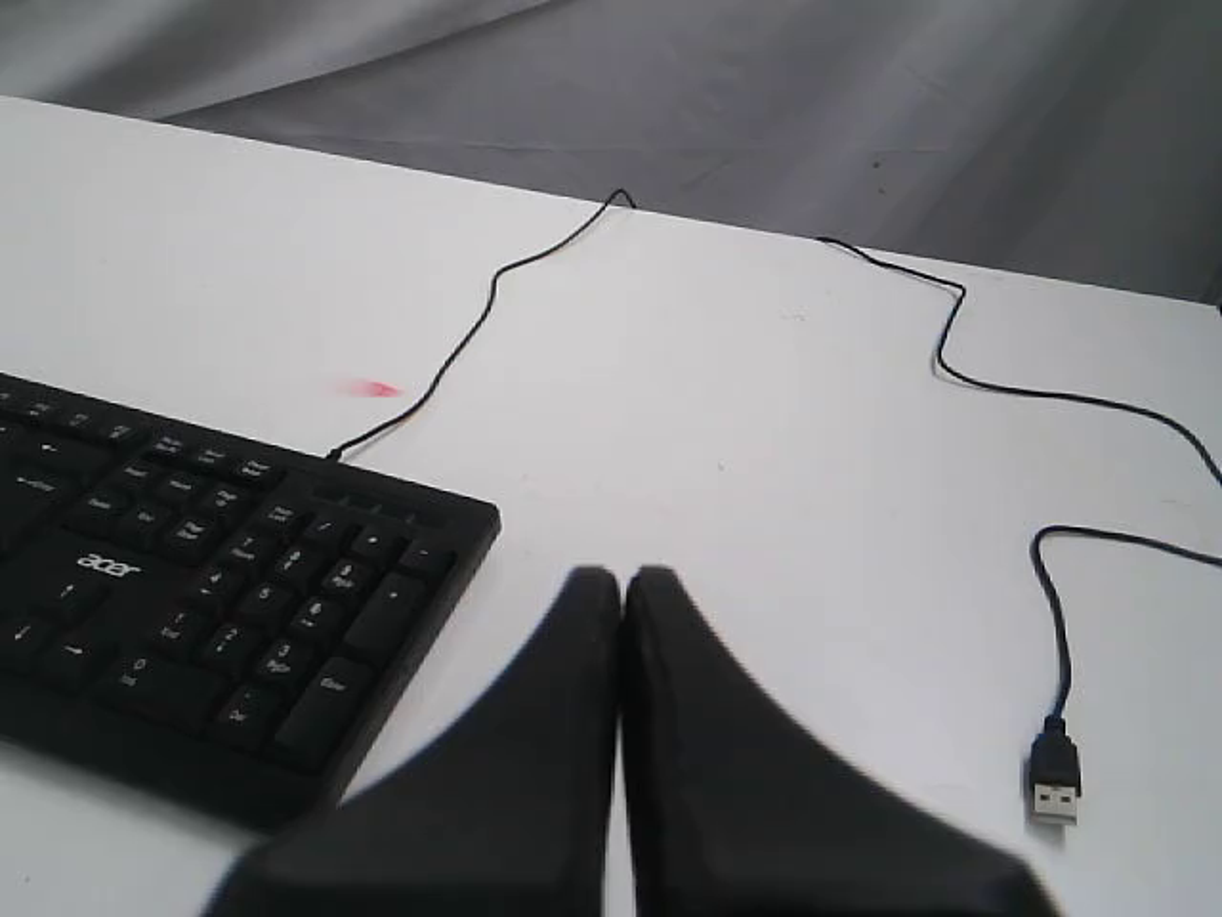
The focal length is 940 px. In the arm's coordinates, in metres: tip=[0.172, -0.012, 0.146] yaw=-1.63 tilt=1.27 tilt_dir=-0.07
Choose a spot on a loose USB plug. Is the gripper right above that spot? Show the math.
Loose USB plug: at (1053, 780)
Going straight down, the gripper lands: below the image
Gap right in the image ≈ 0.158 m
Gap up in the image ≈ 0.100 m
Image right, in the arm's axes = (cos(yaw), sin(yaw)) = (cos(-1.63), sin(-1.63)) = (-0.059, -0.998)
Image up, in the arm's axes = (-sin(yaw), cos(yaw)) = (0.998, -0.059)
Move = gap right · image right + gap up · image up = 0.158 · (-0.059, -0.998) + 0.100 · (0.998, -0.059) = (0.090, -0.164) m
Target = tip + move = (0.172, -0.012) + (0.090, -0.164) = (0.262, -0.176) m
Distance to move = √(0.090² + (-0.164)²) = 0.187 m
Lined up (within 0.02 m)? 0.187 ≥ 0.02, so no
